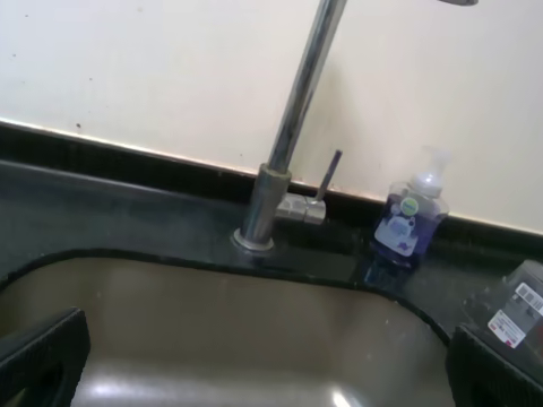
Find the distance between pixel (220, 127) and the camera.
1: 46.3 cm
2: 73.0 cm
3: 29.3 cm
1: 46.3 cm

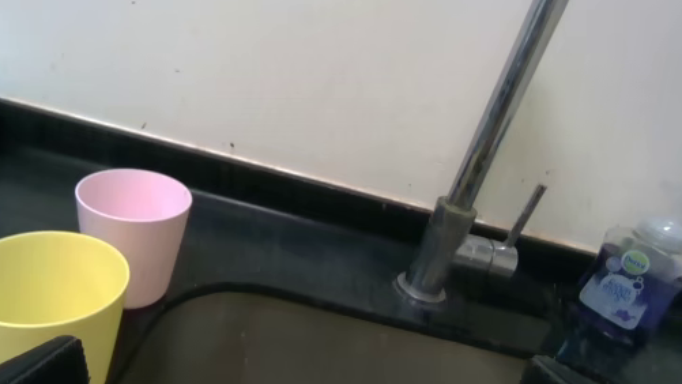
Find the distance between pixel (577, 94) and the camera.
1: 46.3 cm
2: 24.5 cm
1: 46.3 cm

